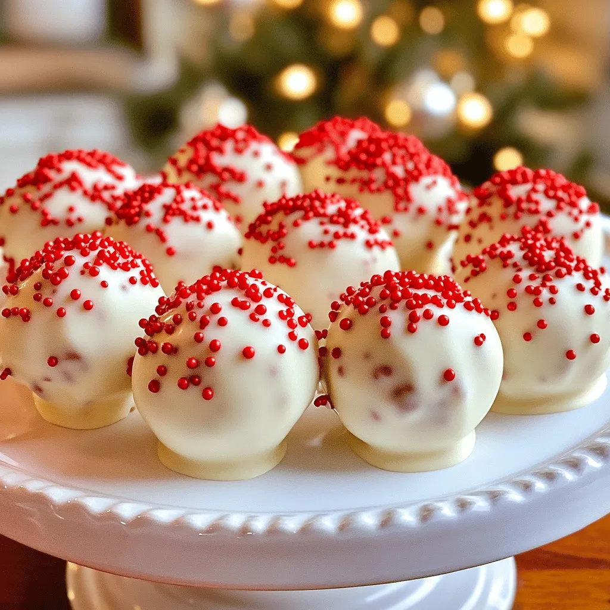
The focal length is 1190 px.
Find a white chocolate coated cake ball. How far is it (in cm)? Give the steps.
Position in the image: (226, 374)
Opposite edges: (204, 477), (246, 274)
Size in the image = √((246 - 204)² + (477 - 274)²) = 207 px
True size ≈ 3.9 cm
Distance from the camera = focal length · true size / size in the image = 1190 · 3.9 / 207 = 22.4 cm
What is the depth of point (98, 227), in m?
0.277
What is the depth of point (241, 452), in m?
0.222
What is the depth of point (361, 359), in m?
0.224
